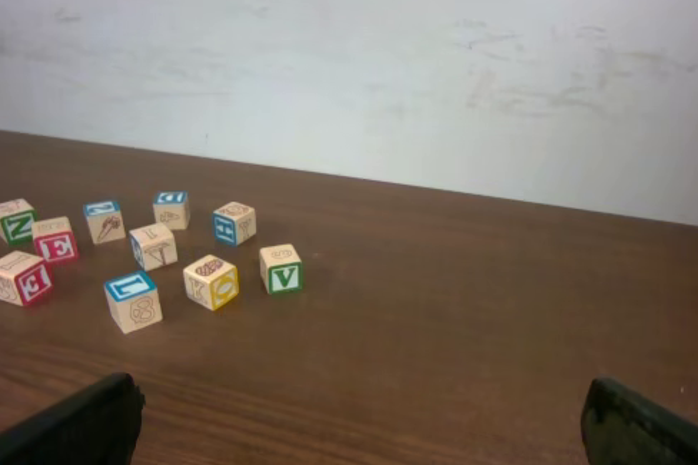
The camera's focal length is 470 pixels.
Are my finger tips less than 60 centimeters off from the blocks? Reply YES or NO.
YES
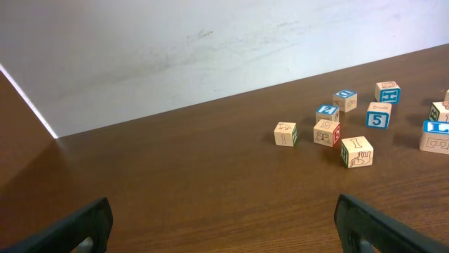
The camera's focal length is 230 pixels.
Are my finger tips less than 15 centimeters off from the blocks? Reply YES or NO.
NO
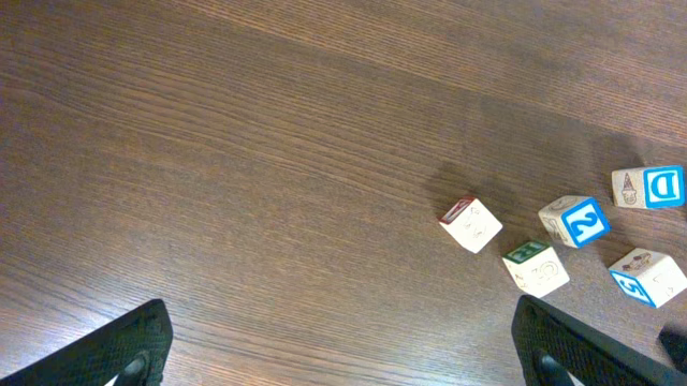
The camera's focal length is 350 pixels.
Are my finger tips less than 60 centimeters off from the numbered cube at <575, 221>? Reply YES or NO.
YES
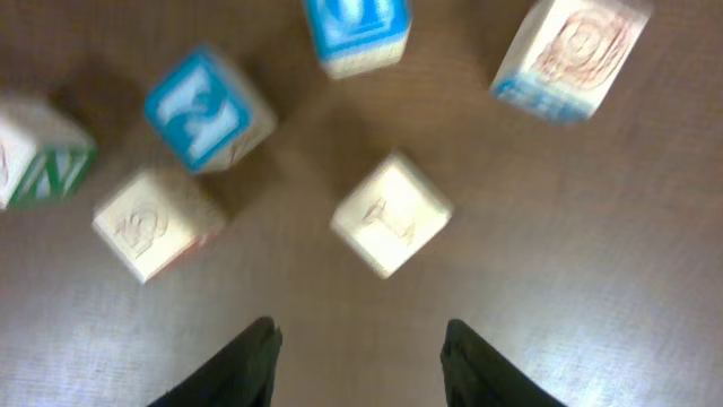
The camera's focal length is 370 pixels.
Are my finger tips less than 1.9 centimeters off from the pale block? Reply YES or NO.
NO
